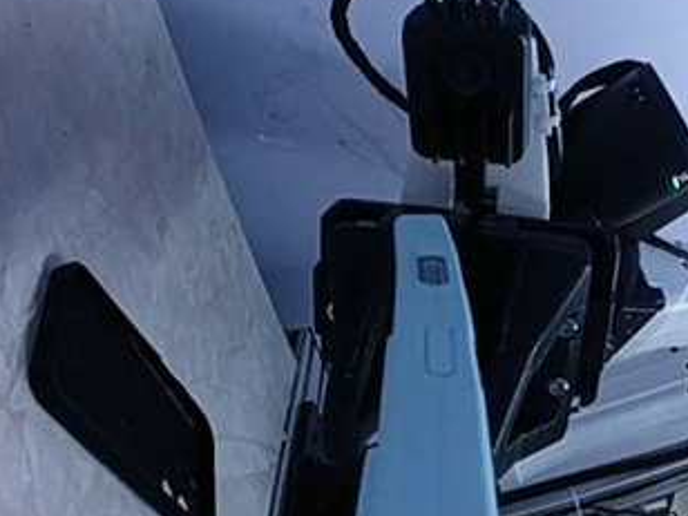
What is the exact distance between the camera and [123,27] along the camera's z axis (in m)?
0.508

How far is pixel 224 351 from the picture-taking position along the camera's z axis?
0.536 meters

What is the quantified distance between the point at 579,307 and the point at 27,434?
20.8cm

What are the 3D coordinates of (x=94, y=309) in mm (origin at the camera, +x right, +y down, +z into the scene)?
(-117, 25, 358)

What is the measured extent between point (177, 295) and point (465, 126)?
0.300 meters

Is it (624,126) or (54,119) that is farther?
(54,119)

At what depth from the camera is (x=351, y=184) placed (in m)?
0.724

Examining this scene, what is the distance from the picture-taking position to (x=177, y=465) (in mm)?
395

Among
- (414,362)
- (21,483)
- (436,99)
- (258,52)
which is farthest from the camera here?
(258,52)

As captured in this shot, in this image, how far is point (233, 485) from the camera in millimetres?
474

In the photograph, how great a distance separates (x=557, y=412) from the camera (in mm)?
248

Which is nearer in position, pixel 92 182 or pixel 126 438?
pixel 126 438

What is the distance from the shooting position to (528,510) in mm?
848

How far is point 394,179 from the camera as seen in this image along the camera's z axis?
0.721 m

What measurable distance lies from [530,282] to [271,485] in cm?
36.6

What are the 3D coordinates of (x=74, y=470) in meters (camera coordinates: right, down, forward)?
(-0.113, 0.089, 0.310)

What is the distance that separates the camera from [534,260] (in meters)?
0.235

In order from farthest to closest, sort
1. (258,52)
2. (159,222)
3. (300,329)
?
(300,329), (258,52), (159,222)

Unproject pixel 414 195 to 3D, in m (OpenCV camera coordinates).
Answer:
(0.024, -0.021, 0.270)

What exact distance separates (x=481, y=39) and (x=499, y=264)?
70 millimetres

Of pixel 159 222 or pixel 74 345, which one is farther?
pixel 159 222

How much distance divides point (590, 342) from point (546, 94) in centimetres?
8.5

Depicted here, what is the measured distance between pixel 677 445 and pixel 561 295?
2.297ft
